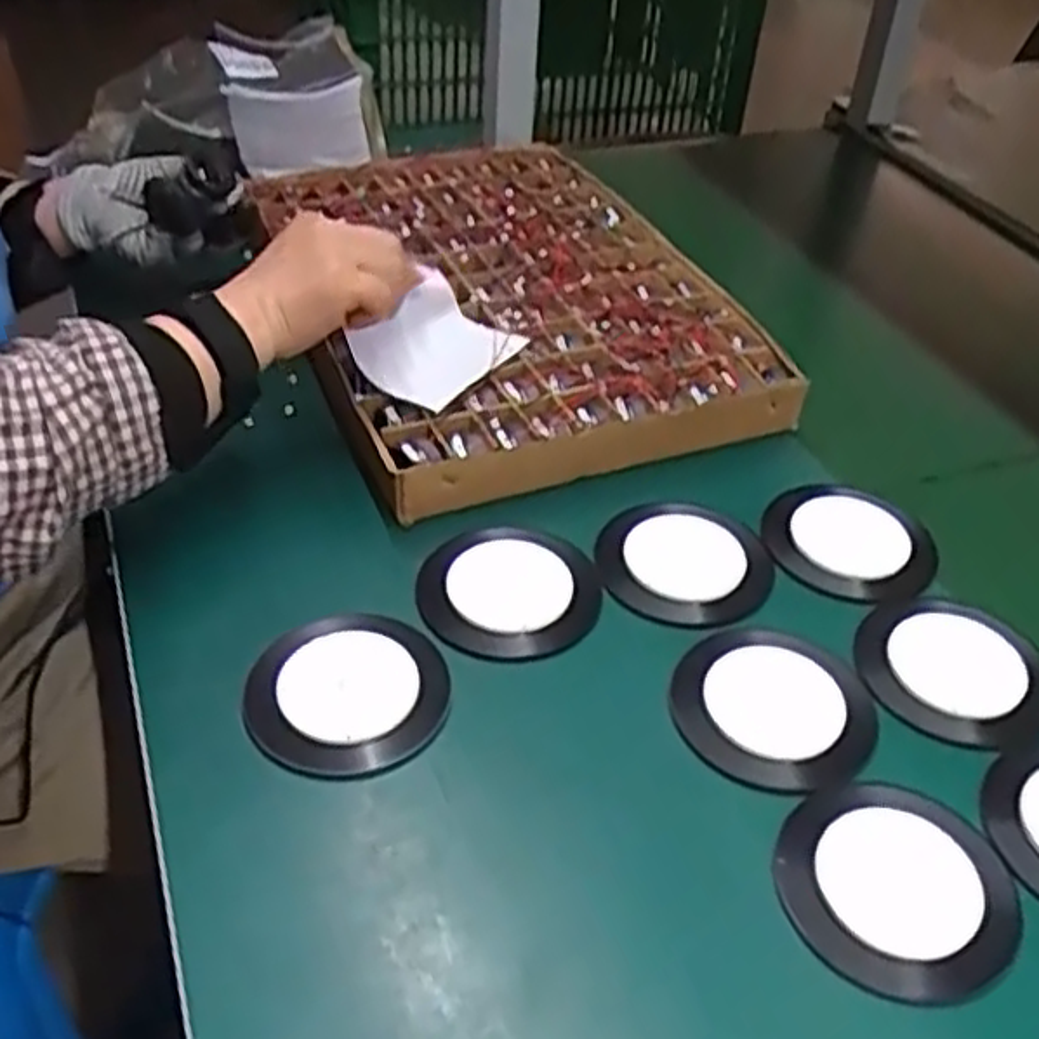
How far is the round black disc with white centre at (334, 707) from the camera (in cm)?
52.5
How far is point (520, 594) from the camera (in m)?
0.576
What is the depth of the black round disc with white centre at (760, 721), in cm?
52.7
